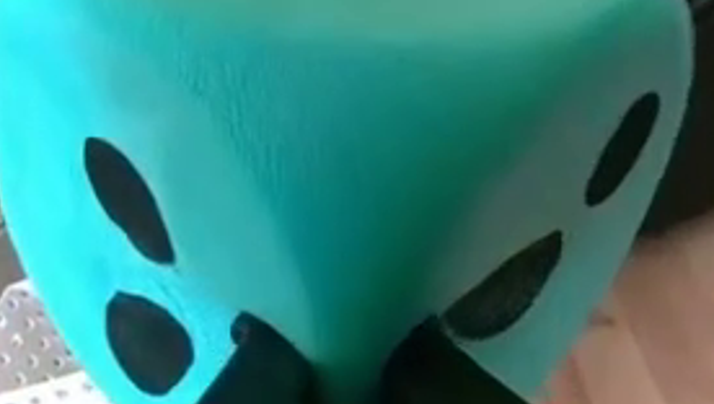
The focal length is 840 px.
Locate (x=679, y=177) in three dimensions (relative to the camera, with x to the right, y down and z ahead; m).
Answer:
(0.178, -0.014, 0.492)

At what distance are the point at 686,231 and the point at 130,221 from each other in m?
0.47

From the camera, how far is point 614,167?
0.372ft

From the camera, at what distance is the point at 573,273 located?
0.395 feet

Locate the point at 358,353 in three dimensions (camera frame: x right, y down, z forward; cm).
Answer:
(0.0, 1.6, 9.1)

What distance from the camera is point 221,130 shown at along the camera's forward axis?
0.286 ft

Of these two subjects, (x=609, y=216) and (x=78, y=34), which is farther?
(x=609, y=216)

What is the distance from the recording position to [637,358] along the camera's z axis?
0.45 meters

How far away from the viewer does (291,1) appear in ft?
0.30

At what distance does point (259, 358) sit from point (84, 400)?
0.40 meters

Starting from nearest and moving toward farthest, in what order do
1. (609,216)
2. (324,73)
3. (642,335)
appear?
(324,73)
(609,216)
(642,335)

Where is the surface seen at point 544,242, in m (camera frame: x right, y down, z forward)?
(0.023, 0.005, 0.108)

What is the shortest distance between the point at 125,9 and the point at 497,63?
4.1 centimetres

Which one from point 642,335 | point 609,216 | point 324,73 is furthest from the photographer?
point 642,335

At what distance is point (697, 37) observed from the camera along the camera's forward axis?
0.45 meters

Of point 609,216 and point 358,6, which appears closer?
point 358,6

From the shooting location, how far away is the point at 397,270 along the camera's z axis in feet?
0.29

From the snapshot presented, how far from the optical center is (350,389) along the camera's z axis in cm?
9.2

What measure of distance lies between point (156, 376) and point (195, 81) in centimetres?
4.5

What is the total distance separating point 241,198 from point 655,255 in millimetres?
465

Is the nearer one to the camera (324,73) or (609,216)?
(324,73)

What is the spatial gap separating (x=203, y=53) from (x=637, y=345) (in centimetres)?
41.8

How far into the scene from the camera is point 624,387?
440 millimetres
